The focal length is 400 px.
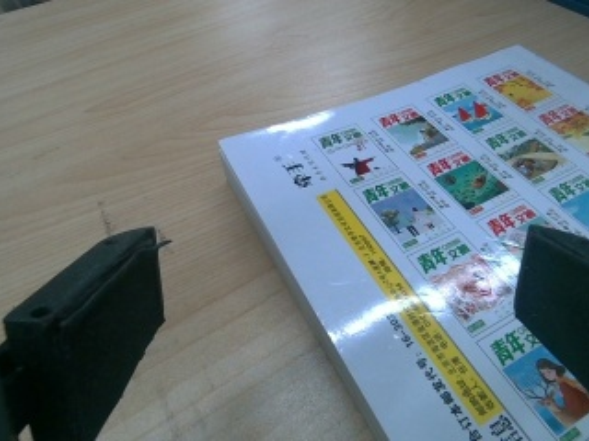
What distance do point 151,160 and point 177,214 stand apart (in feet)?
0.140

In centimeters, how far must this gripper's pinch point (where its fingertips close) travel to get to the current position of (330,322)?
3.0

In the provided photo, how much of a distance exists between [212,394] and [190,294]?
4.1cm

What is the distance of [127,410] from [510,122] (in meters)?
0.202

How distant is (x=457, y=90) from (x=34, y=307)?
20.7 cm

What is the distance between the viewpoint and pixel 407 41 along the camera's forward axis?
0.892 ft

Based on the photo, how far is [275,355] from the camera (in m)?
0.145

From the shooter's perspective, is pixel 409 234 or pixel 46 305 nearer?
pixel 46 305

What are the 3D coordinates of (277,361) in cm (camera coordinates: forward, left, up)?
(14.3, 0.6, -5.1)

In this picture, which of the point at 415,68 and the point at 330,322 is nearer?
the point at 330,322

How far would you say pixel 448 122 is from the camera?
19.0cm

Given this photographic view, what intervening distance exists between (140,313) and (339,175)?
10.9 cm

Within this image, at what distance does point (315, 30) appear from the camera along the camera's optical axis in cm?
28.6

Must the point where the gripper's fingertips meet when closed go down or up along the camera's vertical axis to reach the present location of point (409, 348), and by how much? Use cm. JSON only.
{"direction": "down", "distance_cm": 3.2}

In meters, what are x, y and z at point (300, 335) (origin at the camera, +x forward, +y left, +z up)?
(0.149, -0.002, -0.043)

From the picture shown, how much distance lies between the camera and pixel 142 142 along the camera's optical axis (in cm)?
22.1

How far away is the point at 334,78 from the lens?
0.250 metres

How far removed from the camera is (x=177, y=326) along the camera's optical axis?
0.504 ft

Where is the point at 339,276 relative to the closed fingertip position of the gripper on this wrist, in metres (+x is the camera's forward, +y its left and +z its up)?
(0.026, -0.006, -0.012)

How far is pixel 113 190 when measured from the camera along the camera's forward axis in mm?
200

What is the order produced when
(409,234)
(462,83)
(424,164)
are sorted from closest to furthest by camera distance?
1. (409,234)
2. (424,164)
3. (462,83)

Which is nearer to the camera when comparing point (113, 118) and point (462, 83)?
point (462, 83)

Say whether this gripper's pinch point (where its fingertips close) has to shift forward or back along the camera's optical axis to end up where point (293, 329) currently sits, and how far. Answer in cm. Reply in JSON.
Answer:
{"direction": "forward", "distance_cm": 3.7}

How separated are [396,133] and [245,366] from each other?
0.122 meters

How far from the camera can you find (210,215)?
186mm

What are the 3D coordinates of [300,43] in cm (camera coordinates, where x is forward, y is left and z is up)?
(27.7, -0.4, 12.3)

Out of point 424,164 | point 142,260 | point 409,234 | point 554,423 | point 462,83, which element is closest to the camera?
point 142,260
